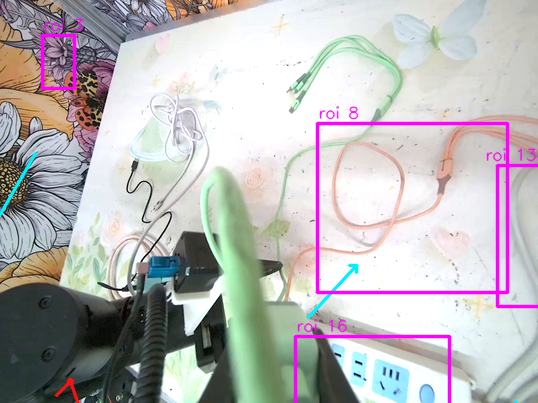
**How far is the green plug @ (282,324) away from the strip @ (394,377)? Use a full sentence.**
A string stretched from the green plug @ (282,324) to the strip @ (394,377) would measure 23.9 cm.

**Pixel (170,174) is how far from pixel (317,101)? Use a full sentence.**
The vector from pixel (317,101) to pixel (170,174) has a length of 32.5 cm.

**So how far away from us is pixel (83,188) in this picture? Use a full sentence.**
From the look of it, pixel (83,188) is 68.9 cm from the camera.

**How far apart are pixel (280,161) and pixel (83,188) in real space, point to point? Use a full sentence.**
The real-world distance between pixel (280,161) and pixel (83,188) is approximately 64.6 cm.

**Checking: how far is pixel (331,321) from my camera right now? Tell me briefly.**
From the lens, pixel (331,321) is about 29.2 cm away.

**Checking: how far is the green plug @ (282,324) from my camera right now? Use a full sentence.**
Along the camera's viewing axis, the green plug @ (282,324) is 7.9 cm out.

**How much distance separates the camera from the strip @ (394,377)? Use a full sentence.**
In this image, the depth of the strip @ (394,377) is roughly 22.8 cm.

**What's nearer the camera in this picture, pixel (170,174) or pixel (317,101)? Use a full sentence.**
Pixel (170,174) and pixel (317,101) differ in depth, and the closer of them is pixel (317,101).

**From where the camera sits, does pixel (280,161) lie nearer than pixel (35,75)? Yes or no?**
yes

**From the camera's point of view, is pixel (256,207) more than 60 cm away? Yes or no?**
no

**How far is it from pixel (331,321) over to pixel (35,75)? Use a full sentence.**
In the real scene, pixel (331,321) and pixel (35,75) are separated by 83.5 cm, point to point.

